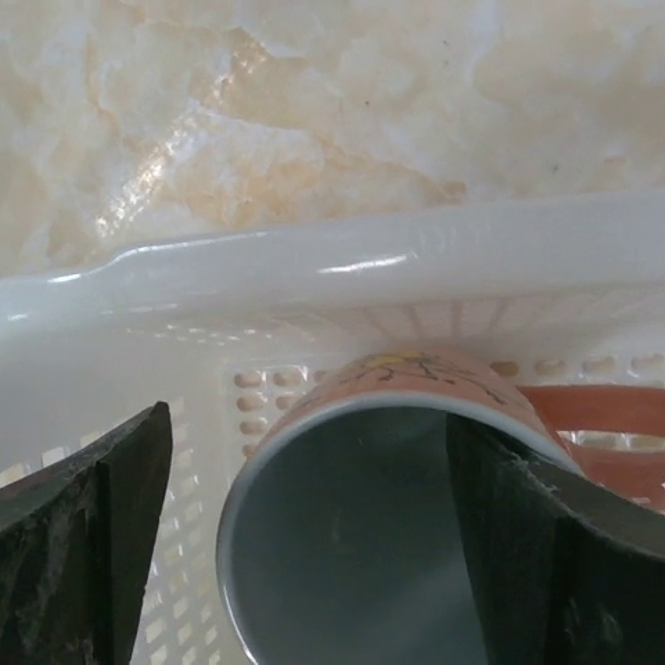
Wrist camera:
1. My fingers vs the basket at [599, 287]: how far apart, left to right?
Right 5.4cm
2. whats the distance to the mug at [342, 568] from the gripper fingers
4.5cm
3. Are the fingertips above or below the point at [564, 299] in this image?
Below
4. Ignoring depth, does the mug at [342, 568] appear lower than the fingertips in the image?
Yes
